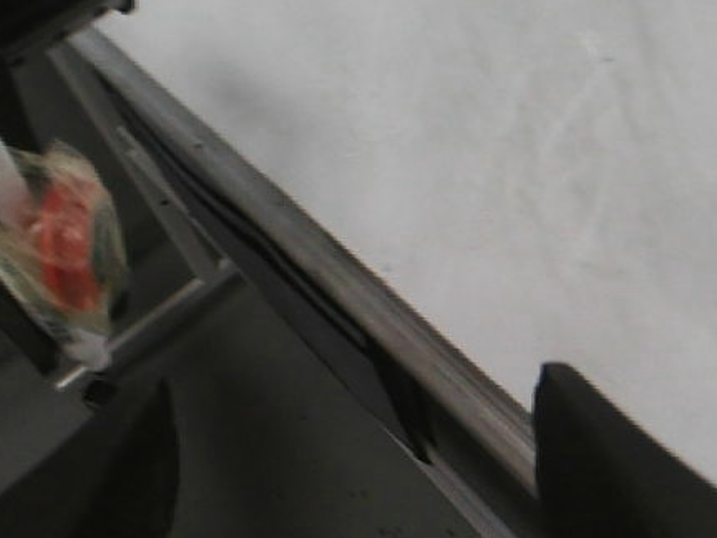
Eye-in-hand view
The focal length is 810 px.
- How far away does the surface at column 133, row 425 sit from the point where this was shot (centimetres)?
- 10 cm
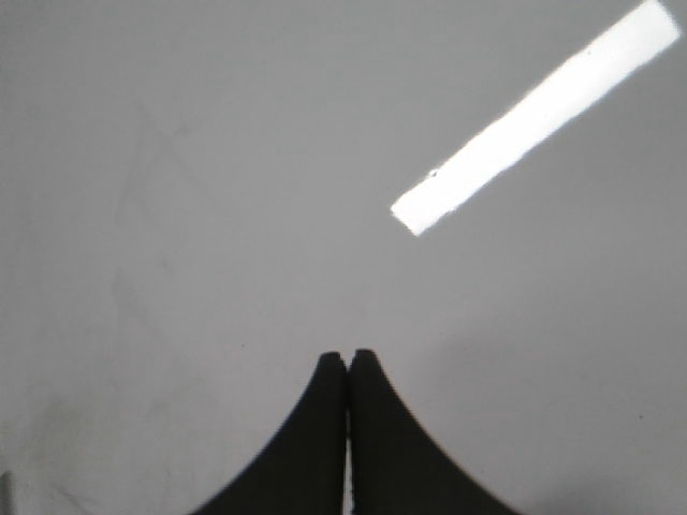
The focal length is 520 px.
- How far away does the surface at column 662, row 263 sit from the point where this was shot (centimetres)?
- 18 cm
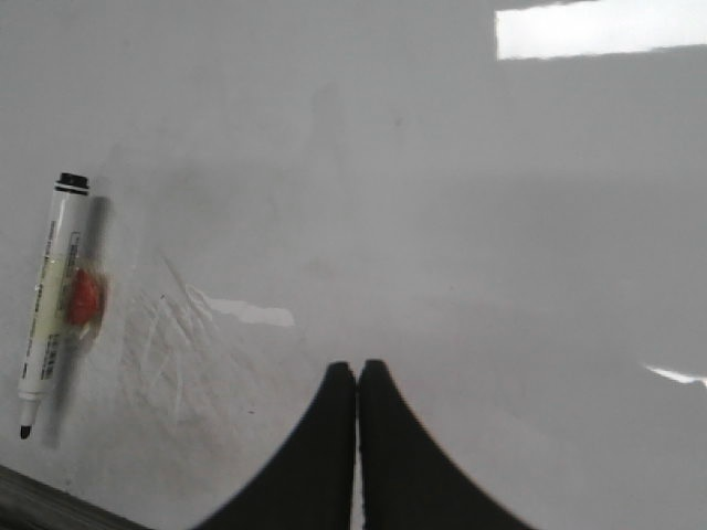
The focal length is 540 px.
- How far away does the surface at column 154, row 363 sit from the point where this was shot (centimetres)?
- 28 cm
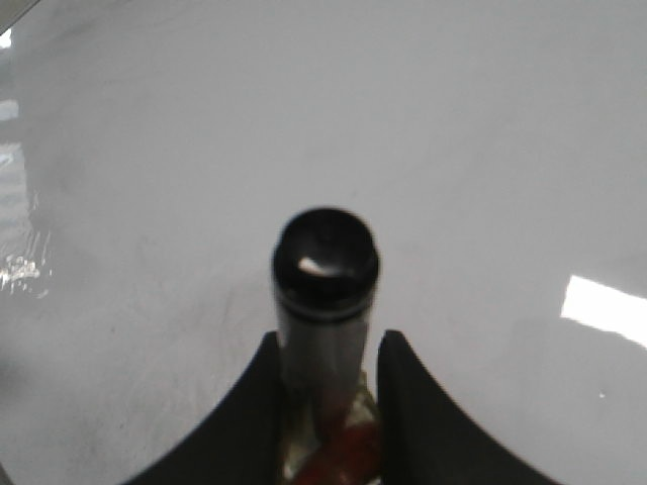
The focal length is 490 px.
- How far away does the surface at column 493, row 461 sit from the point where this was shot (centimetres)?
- 6 cm
